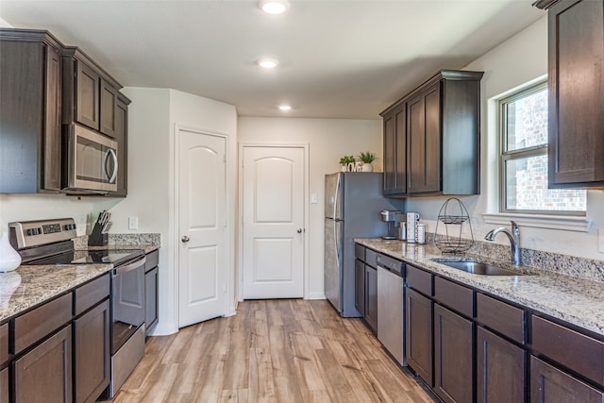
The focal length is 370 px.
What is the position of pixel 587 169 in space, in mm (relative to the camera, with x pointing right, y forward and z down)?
(1214, 1586, -136)

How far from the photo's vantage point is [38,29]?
87.3 inches

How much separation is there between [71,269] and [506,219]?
274cm

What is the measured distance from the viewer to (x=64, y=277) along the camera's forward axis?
1.94 m

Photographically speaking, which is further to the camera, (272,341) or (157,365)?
(272,341)

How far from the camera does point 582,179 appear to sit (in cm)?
161

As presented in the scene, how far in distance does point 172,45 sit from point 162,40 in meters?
0.10

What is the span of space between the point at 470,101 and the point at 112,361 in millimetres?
3090

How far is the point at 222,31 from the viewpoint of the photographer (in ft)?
7.91

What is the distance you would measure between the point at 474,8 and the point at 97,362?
2.98m

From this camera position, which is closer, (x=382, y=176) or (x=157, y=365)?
(x=157, y=365)

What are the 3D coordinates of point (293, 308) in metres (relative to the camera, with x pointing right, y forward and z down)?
(-0.10, 4.50, 1.29)

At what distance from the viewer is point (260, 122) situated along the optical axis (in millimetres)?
4844

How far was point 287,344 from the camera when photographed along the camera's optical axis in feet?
10.9

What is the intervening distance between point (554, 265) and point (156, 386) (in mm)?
2634

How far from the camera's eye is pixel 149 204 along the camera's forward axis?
11.8ft

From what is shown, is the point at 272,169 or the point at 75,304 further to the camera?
the point at 272,169

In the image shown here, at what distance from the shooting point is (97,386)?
2.20 meters

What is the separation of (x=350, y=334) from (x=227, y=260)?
155 cm

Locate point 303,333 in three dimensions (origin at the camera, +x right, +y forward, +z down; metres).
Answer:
(0.01, 3.62, 1.28)

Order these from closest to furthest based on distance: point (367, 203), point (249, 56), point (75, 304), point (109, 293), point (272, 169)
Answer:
point (75, 304)
point (109, 293)
point (249, 56)
point (367, 203)
point (272, 169)

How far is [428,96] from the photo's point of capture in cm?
301

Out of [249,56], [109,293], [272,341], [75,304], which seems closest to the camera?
[75,304]
